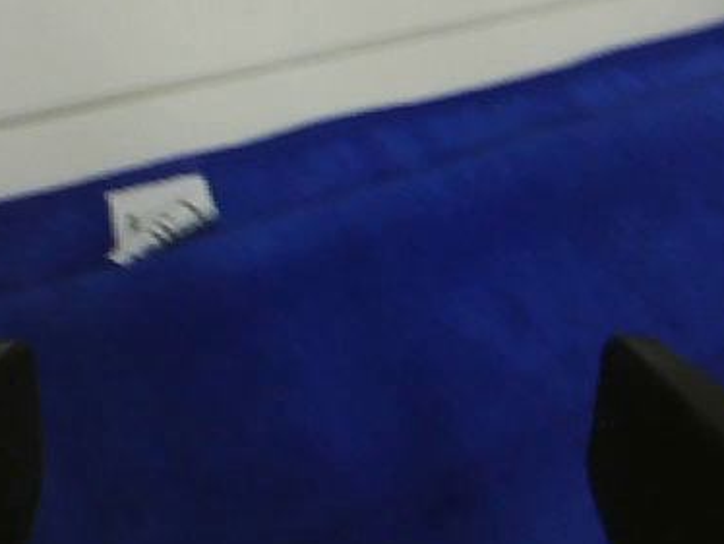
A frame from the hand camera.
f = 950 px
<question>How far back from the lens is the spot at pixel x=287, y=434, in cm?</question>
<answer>~22.6 cm</answer>
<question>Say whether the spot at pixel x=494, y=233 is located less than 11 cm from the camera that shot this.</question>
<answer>nope</answer>
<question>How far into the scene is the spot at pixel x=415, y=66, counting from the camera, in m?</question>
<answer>~0.286 m</answer>
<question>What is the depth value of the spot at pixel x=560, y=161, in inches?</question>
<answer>~10.9 in</answer>
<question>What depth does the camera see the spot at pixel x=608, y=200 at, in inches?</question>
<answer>~10.9 in</answer>
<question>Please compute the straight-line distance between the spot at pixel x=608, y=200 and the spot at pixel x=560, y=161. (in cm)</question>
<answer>~1.7 cm</answer>
